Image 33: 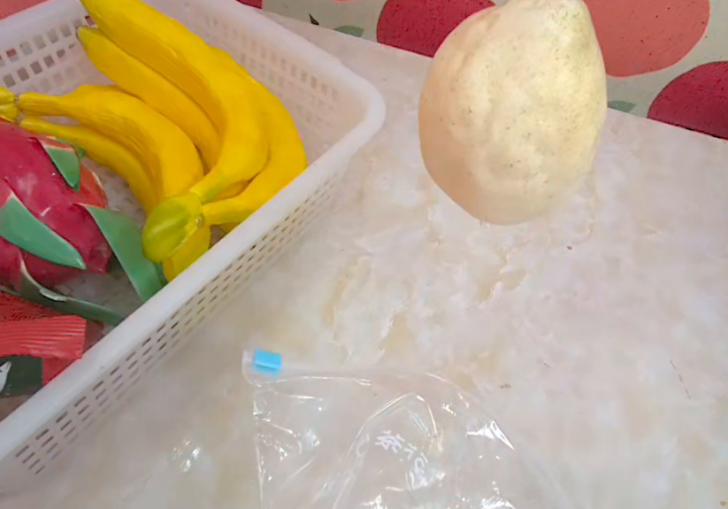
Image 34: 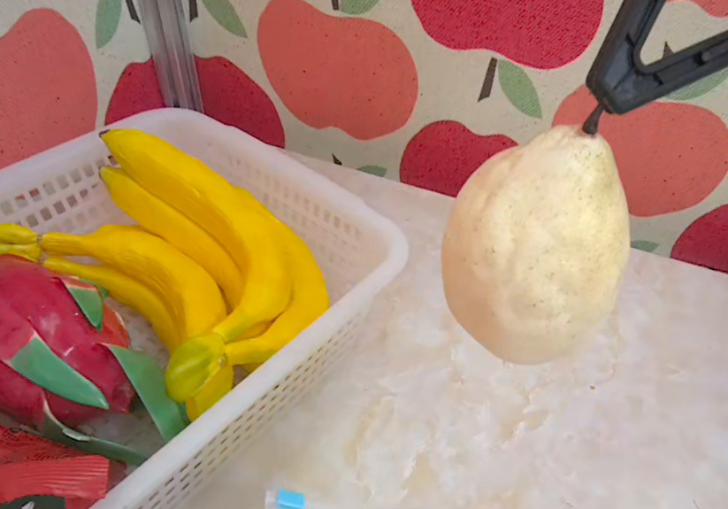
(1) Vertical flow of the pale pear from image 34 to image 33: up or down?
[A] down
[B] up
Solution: [B]
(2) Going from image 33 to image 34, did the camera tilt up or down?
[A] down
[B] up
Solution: [B]
